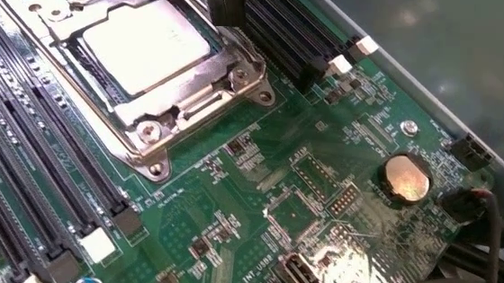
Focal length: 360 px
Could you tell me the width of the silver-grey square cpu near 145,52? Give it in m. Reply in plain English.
About 0.042 m across.

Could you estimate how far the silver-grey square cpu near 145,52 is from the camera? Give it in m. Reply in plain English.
Roughly 0.148 m from the viewpoint.

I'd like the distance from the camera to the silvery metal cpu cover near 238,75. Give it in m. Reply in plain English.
0.155 m.

